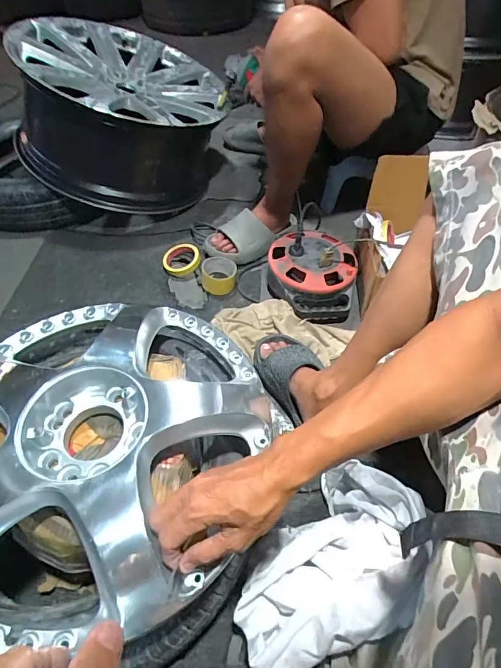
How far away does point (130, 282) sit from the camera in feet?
3.199

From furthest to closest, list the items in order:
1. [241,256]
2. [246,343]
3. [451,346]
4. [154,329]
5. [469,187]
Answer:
[241,256] → [246,343] → [154,329] → [469,187] → [451,346]

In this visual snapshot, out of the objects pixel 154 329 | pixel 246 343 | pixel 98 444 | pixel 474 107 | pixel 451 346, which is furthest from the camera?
pixel 474 107

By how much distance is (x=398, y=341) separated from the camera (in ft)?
1.838

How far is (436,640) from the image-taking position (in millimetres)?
237

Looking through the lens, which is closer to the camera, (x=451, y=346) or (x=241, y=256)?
(x=451, y=346)

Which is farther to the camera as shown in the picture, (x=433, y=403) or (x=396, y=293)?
(x=396, y=293)

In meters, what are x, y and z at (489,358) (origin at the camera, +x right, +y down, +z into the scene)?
(0.196, 0.020, 0.332)

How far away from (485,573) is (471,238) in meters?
0.324

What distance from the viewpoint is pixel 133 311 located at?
0.630 meters

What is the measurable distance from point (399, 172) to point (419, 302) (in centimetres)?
48.7

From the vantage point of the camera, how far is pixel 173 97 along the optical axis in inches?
42.57

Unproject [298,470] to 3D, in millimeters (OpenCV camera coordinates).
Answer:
(44, 125, 369)

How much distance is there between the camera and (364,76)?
746mm

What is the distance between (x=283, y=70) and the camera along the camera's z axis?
65.3 cm

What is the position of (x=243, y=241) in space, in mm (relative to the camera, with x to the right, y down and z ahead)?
(-19, -238, 1027)

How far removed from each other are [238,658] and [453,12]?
126.2 cm

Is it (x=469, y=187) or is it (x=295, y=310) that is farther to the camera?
(x=295, y=310)

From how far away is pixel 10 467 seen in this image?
0.439 metres

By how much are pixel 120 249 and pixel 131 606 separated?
0.836 meters

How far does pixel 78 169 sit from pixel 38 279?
0.293 metres

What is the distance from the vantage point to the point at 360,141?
0.918 metres

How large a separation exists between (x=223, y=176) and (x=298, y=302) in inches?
24.89
